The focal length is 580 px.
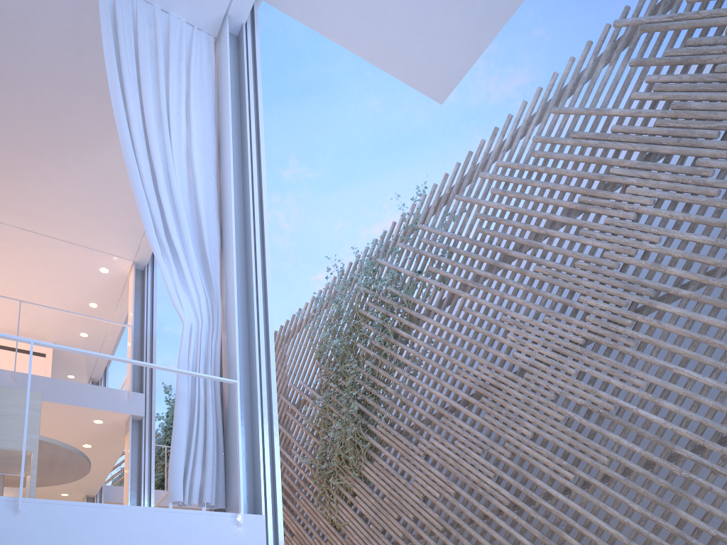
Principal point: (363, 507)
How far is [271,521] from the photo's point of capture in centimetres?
207

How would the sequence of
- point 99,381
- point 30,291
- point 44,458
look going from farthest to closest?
point 99,381, point 30,291, point 44,458

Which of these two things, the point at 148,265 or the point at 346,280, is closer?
the point at 148,265

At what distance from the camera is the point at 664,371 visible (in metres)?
2.80

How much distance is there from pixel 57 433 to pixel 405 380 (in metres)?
2.45

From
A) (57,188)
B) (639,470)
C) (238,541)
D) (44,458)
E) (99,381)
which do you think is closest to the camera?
(238,541)

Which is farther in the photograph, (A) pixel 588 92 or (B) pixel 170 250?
(A) pixel 588 92

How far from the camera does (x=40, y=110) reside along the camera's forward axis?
300cm

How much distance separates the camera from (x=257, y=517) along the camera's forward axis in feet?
6.72

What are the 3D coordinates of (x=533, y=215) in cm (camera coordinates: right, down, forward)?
(100, -171, 342)

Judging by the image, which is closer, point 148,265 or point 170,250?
point 170,250

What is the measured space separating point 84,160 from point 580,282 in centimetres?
285

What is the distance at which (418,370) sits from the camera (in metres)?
4.05

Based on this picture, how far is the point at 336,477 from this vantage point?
4618 millimetres

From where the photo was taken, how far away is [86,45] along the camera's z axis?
2.72 metres

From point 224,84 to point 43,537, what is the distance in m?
2.17

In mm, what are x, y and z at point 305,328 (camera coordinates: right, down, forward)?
(-518, -1597, 5229)

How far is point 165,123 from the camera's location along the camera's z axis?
2.41 metres

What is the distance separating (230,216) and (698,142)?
2.19m

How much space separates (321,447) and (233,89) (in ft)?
8.42

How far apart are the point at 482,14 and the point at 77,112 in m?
2.13

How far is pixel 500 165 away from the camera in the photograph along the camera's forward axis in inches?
144

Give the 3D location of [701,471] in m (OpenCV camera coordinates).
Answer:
(2.12, -0.22, 3.66)
